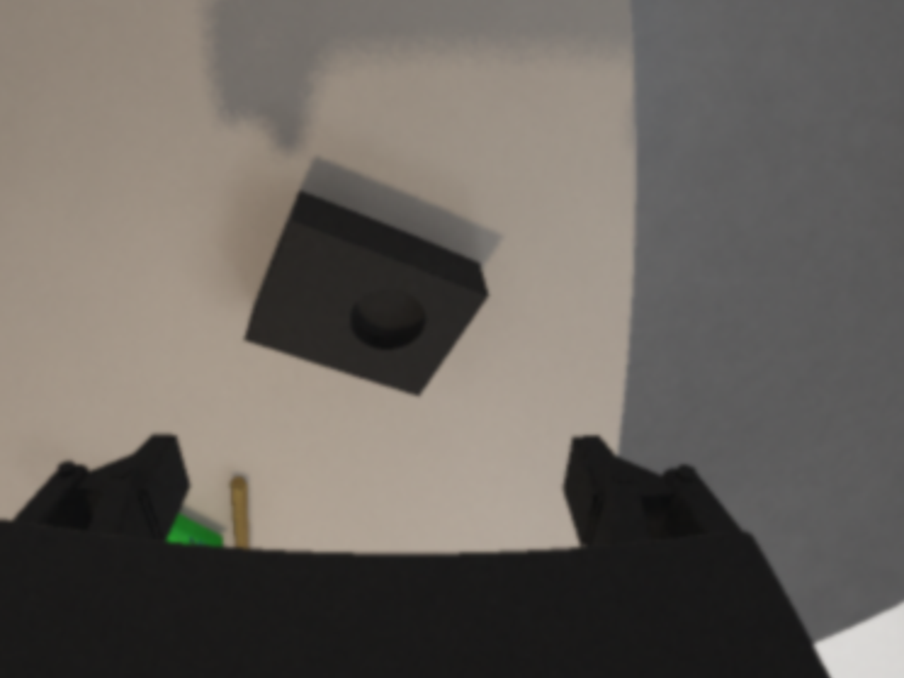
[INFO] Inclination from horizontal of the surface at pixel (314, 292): 0°
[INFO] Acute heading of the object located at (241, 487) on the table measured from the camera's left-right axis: 76°
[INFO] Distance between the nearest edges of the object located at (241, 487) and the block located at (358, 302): 105 mm
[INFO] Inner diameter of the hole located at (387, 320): 26 mm
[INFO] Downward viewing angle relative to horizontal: 50°
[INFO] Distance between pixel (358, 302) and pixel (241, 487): 133 mm
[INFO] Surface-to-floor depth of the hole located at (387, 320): 7 mm
